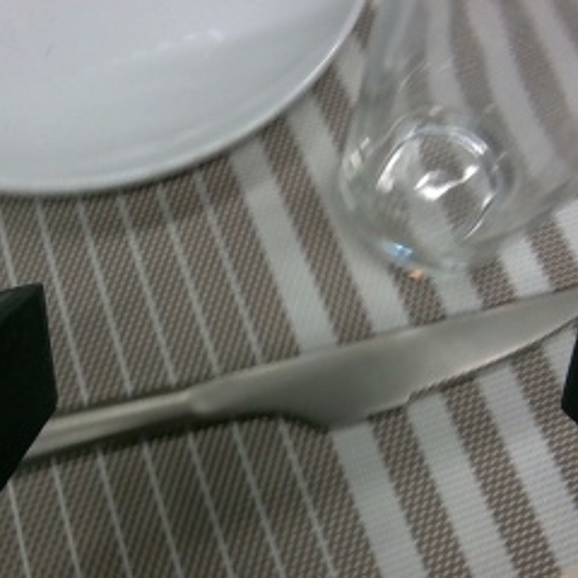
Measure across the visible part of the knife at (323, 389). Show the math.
Real size ≈ 2.2 cm
Endpoints: (315, 353), (333, 428)
Apparent size = √((333 − 315)² + (428 − 353)²) = 77 px
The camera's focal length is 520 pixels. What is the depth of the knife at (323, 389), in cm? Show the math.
Depth = focal length × real size / apparent size = 520 × 2.2 / 77 = 14.9 cm
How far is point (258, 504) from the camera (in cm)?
14.3
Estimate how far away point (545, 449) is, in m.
0.146
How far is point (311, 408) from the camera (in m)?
0.147
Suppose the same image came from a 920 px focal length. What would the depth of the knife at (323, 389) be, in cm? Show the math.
Depth = focal length × real size / apparent size = 920 × 2.2 / 77 = 26.3 cm
